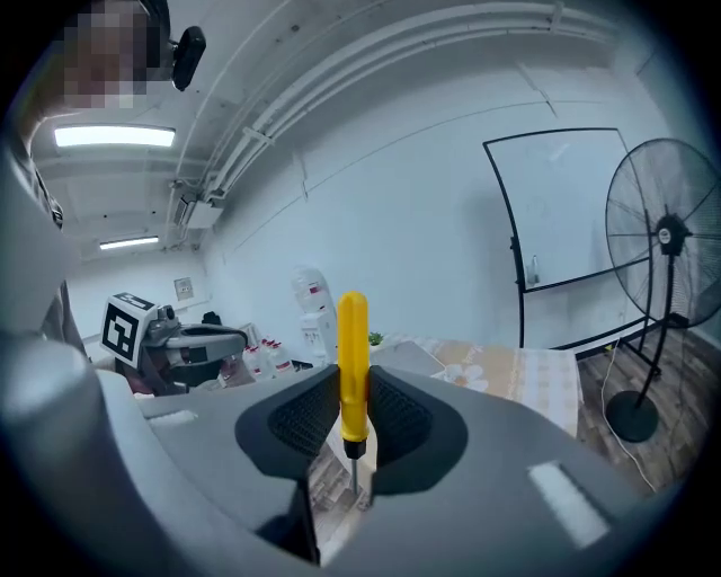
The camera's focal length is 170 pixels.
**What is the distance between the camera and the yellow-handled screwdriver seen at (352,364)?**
10 centimeters

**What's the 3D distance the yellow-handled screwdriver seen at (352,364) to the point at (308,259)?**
178 centimeters

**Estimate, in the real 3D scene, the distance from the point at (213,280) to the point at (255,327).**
203 centimeters

